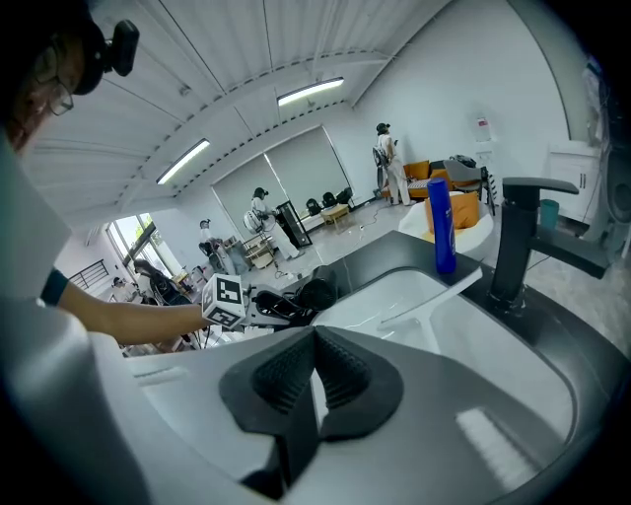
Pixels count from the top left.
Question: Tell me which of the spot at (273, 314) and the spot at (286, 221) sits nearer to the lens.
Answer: The spot at (273, 314)

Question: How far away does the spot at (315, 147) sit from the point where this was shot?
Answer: 3.7 m

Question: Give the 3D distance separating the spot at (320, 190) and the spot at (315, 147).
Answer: 1.2 m

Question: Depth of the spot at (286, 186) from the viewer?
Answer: 3.9 m

